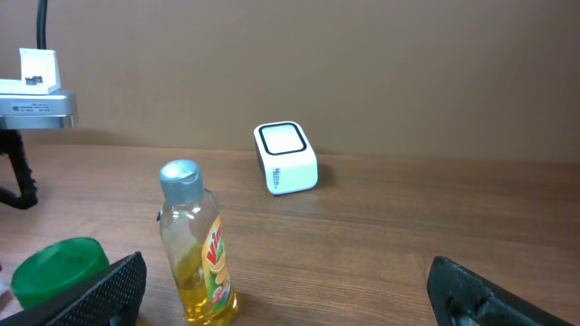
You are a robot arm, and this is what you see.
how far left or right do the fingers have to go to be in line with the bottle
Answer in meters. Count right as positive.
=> -0.075
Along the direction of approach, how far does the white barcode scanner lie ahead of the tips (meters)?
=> 0.371
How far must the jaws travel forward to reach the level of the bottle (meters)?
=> 0.114
